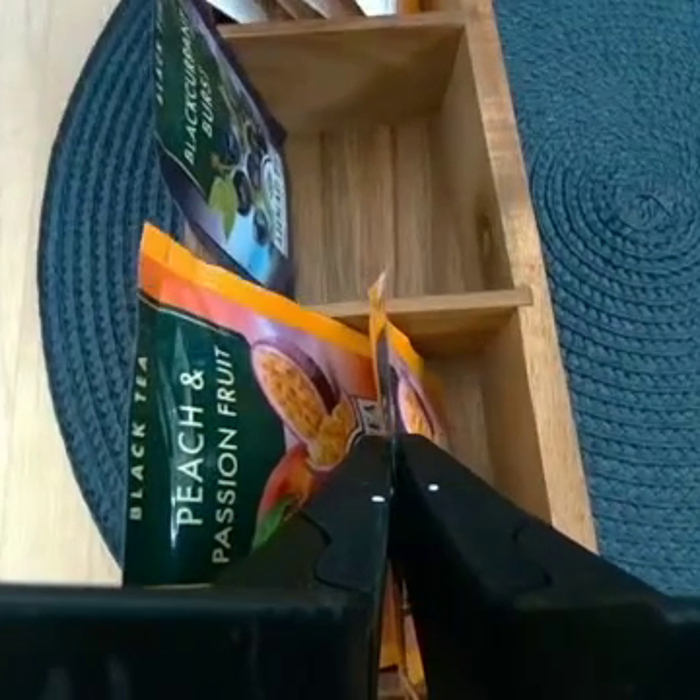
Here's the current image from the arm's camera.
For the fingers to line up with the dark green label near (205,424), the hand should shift 28 mm left.
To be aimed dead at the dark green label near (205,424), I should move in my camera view up.
